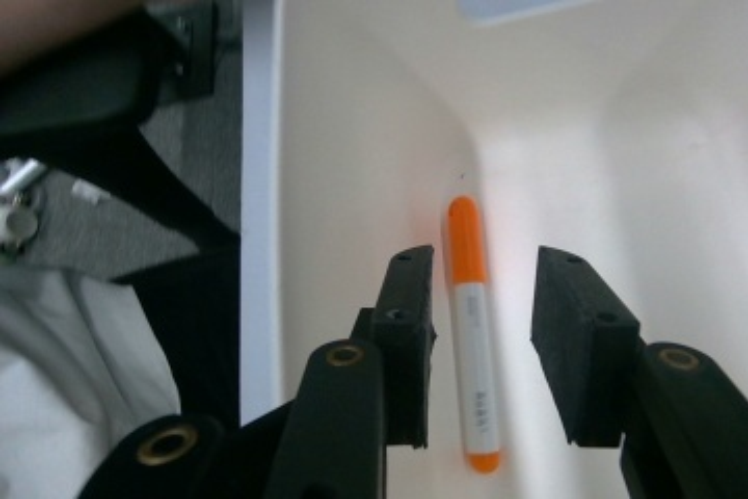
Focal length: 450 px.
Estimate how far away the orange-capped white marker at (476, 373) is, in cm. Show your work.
Actual size ≈ 13.6 cm
Opposite edges: (460, 196), (486, 473)
Apparent size = √((486 − 460)² + (473 − 196)²) = 278 px
Depth = focal length × actual size / apparent size = 450 × 13.6 / 278 = 22.0 cm
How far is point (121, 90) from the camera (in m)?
0.295
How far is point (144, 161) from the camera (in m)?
0.404
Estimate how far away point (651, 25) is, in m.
0.191
